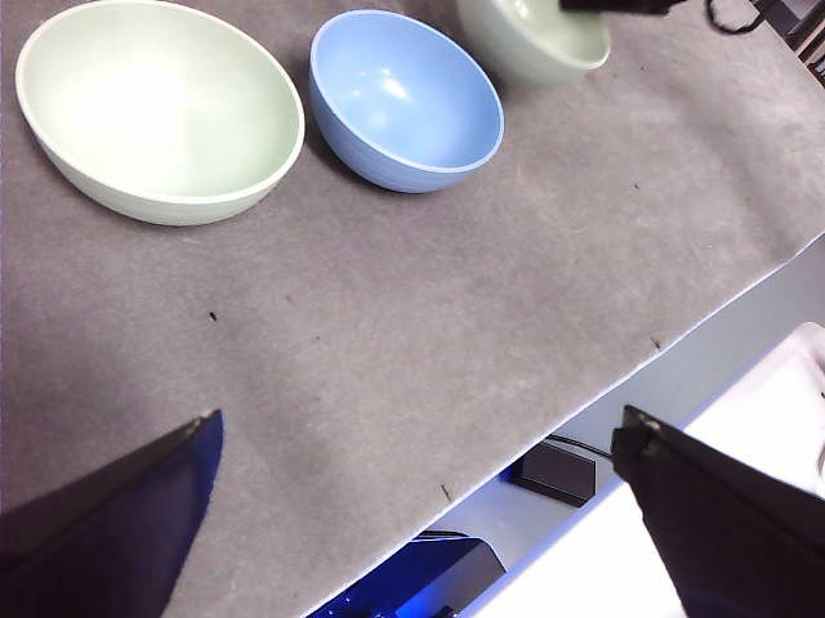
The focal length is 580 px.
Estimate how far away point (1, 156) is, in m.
0.31
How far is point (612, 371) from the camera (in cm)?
41.6
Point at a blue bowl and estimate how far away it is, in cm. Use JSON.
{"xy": [407, 110], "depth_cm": 44.1}
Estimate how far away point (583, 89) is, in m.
0.57
